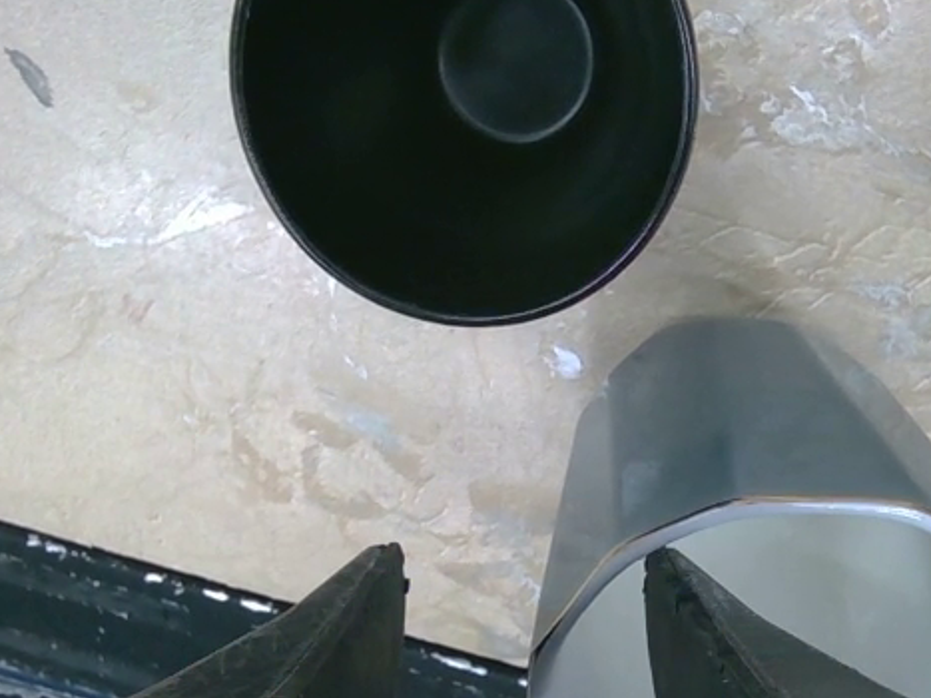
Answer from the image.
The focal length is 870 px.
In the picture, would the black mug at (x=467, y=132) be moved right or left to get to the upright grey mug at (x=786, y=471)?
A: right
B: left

A

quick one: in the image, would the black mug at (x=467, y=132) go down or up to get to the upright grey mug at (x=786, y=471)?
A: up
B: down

B

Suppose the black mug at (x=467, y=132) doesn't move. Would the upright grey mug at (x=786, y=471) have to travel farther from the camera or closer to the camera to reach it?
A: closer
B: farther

B

